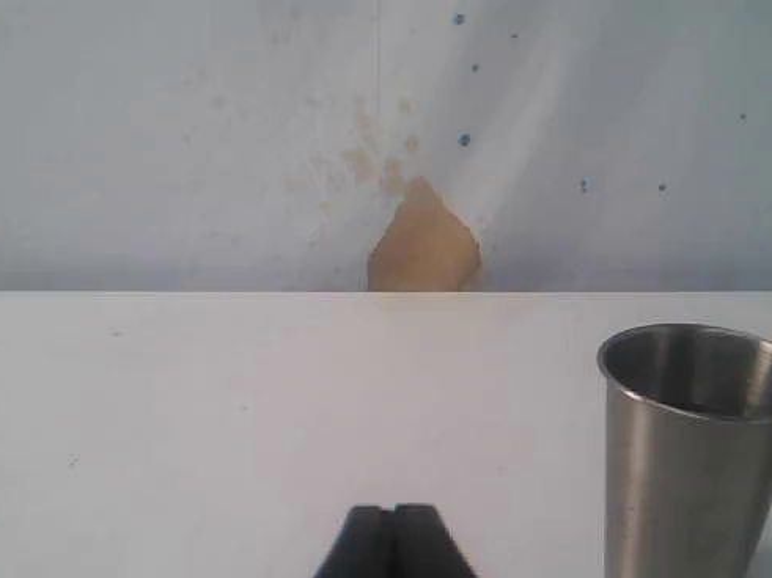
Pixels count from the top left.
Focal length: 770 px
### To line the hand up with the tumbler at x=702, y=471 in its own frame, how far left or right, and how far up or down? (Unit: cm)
12.6 right; 8.5 down

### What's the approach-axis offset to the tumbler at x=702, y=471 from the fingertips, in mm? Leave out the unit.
171

